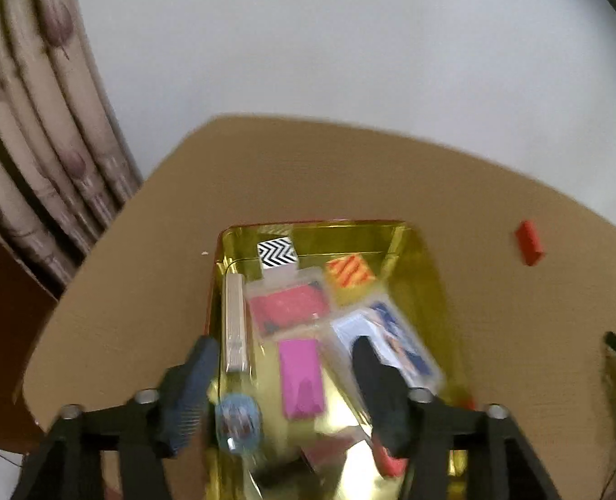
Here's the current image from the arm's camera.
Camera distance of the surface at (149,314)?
23.4 centimetres
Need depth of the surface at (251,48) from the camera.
37.7 centimetres
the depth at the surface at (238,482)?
14.7 centimetres
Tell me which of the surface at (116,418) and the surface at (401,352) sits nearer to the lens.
The surface at (116,418)
